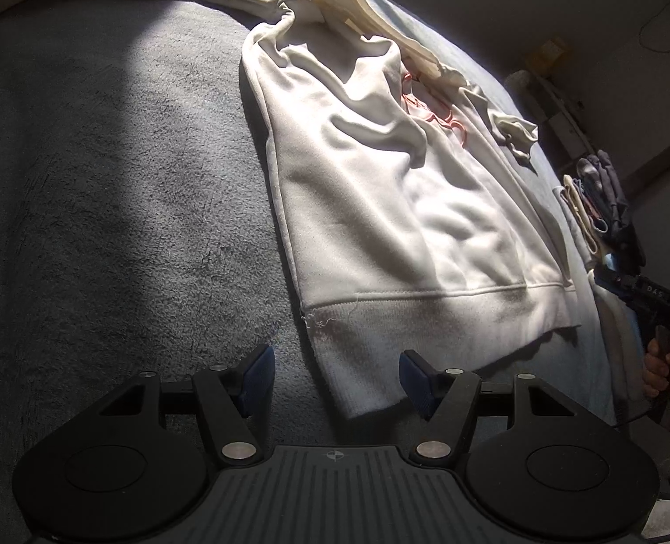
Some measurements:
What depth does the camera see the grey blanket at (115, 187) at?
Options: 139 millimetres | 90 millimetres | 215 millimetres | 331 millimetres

139 millimetres

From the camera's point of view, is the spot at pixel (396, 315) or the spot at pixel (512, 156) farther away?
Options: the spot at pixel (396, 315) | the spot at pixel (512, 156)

the spot at pixel (512, 156)

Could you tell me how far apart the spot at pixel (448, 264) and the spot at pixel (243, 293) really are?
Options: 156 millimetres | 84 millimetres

156 millimetres

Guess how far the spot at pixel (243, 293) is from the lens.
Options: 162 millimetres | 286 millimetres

162 millimetres

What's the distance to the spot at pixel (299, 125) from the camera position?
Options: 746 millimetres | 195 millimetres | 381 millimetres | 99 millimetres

195 millimetres

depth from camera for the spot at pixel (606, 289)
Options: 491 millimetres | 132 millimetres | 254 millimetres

491 millimetres

